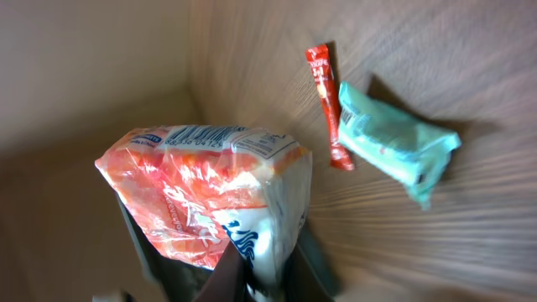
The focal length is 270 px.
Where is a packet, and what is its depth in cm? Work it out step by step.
Position in the image: (407, 146)
Edges: (341, 121), (442, 172)
Size in the image = sqrt((442 - 341)**2 + (172 - 121)**2) = 113 px
Physical size ~ 9.8 cm
Distance from the camera = focal length * physical size / size in the image = 270 * 9.8 / 113 = 23.4 cm
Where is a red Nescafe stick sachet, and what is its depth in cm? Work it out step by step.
Position in the image: (317, 59)
Edges: (315, 47), (343, 168)
Size in the image = sqrt((343 - 315)**2 + (168 - 47)**2) = 124 px
Physical size ~ 15.3 cm
Distance from the camera = focal length * physical size / size in the image = 270 * 15.3 / 124 = 33.3 cm
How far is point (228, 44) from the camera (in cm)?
53.6
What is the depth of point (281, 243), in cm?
7.0
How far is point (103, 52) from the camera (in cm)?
63.0
